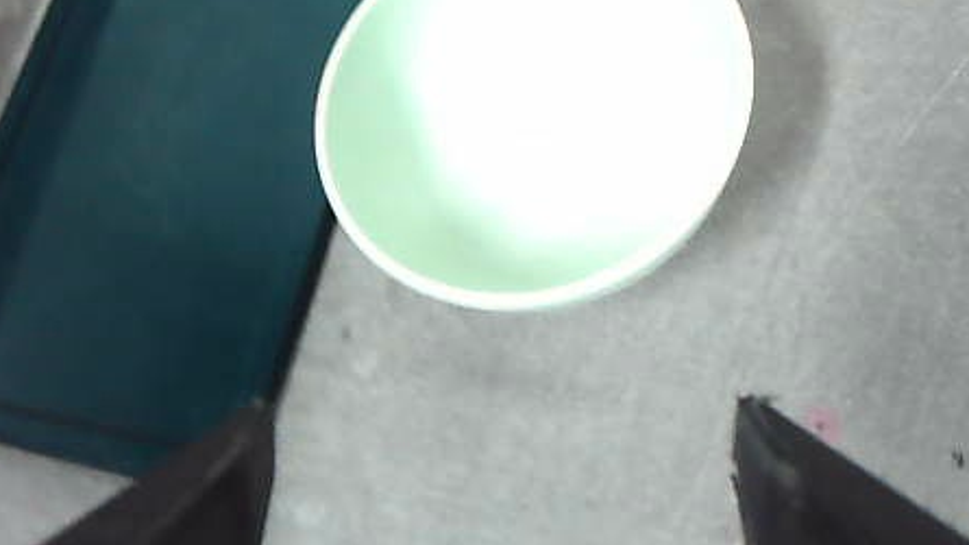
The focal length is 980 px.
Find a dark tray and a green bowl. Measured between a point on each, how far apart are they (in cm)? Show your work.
Dark tray: at (142, 177), depth ≈ 38.8 cm
Green bowl: at (538, 105), depth ≈ 36.3 cm
Offset in the image plane ≈ 15.7 cm
Depth offset = 38.8 - 36.3 = 2.5 cm
Straight-line distance = √(offset in the image plane² + depth offset²) = √(15.7² + 2.5²) = 15.9 cm
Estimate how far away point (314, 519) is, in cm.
32.2
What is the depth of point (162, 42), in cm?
41.3
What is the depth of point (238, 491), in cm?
10.8
